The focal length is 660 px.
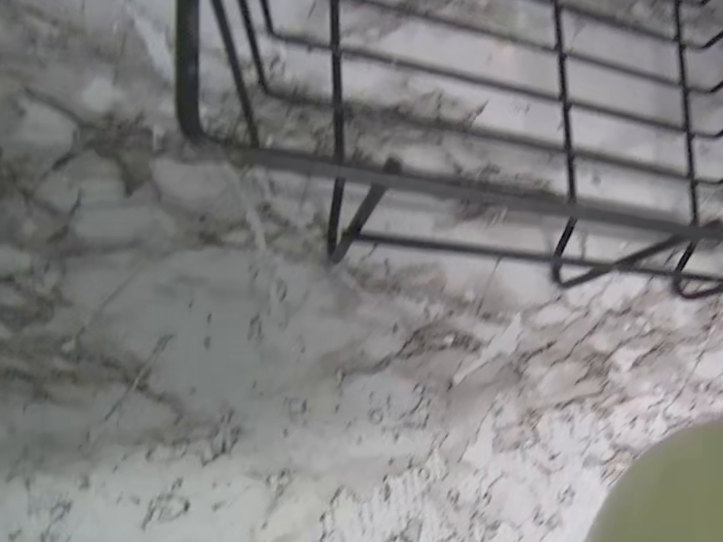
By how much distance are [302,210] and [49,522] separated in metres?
0.142

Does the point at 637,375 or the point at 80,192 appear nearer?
the point at 80,192

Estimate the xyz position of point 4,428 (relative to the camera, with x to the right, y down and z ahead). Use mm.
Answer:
(-115, 53, 250)

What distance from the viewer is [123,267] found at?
10.85 inches

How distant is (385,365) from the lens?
0.284 meters

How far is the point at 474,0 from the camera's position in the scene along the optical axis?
1.152ft

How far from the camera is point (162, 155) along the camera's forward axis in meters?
0.293

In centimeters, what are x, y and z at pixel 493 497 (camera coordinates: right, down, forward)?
(5.8, 9.4, 27.3)

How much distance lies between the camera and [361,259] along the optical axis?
0.973 feet

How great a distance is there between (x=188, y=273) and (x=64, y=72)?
81mm

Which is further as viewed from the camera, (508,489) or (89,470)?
(508,489)

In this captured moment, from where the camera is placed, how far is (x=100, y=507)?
24.6 centimetres

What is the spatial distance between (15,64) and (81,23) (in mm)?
28

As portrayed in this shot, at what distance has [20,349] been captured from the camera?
25.9cm

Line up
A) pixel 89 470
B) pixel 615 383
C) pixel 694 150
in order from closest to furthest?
pixel 89 470
pixel 615 383
pixel 694 150

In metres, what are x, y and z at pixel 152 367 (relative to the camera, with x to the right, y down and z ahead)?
(-0.073, 0.036, 0.265)

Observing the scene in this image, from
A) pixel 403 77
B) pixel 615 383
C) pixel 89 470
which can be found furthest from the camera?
pixel 403 77

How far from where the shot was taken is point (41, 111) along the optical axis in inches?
11.35

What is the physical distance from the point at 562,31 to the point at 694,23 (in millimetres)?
99

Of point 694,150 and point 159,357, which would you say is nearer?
point 159,357

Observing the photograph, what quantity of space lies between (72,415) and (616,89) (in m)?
0.295

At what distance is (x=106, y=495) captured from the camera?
0.248 m

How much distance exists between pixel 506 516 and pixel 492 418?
0.136 ft
